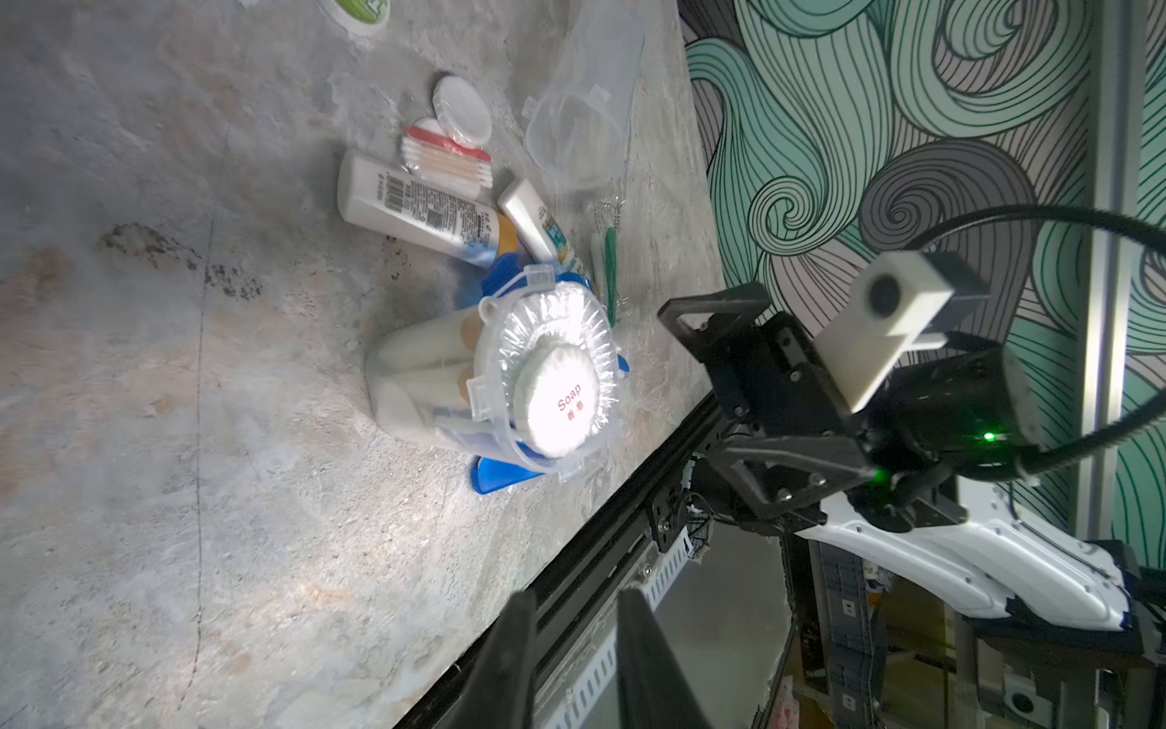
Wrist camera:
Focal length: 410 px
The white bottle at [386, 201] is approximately 3.7 centimeters in width.
